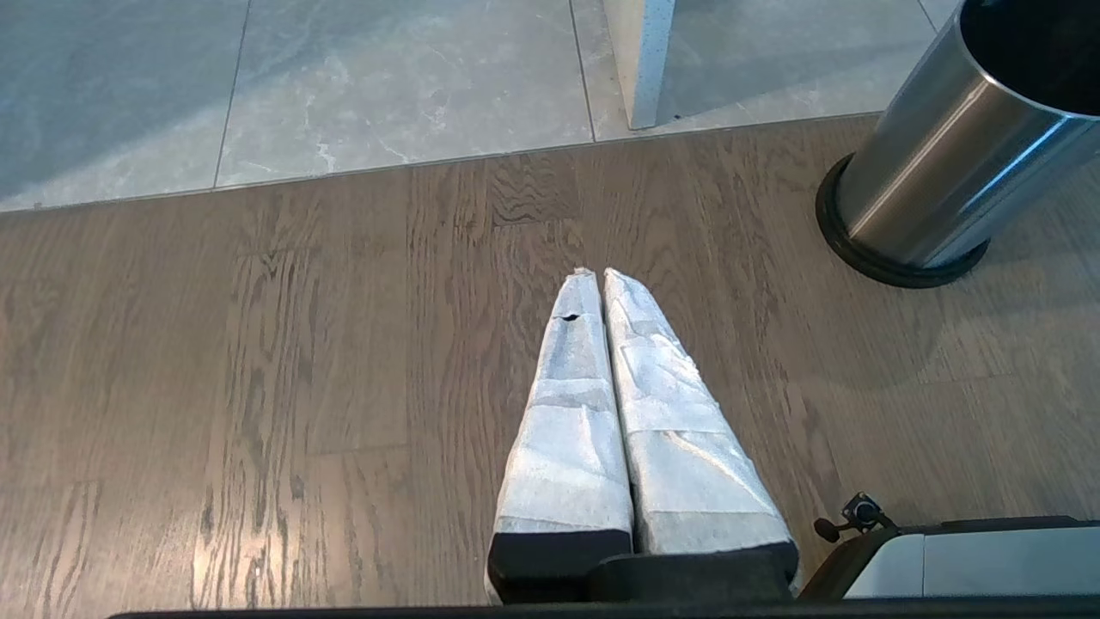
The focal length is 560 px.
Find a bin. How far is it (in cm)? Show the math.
Position in the image: (986, 130)
Edge pixels: (907, 80), (1046, 189)
Size in pixels = √((1046 - 907)² + (189 - 80)²) = 177 px
Physical size ≈ 18.1 cm
Depth = focal length · physical size / size in pixels = 560 · 18.1 / 177 = 57.3 cm
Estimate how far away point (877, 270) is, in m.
0.75
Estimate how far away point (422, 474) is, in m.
0.68
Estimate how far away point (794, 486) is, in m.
0.66
